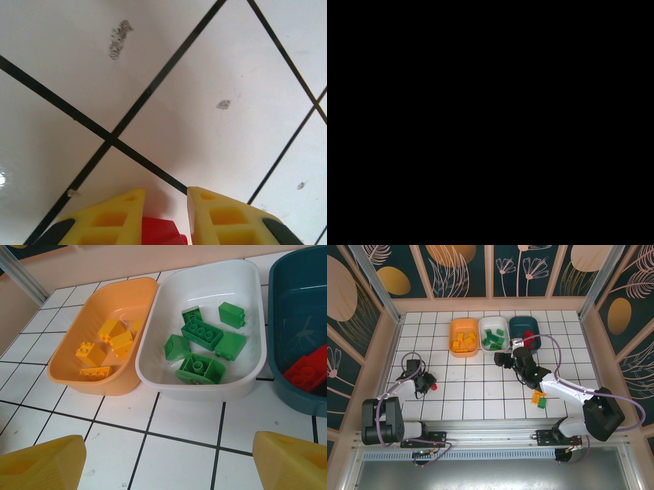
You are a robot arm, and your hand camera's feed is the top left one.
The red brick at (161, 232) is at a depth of 95 mm.
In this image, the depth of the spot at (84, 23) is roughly 79 mm.
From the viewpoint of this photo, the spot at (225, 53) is 105 mm away.
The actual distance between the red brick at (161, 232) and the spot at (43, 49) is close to 93 mm.
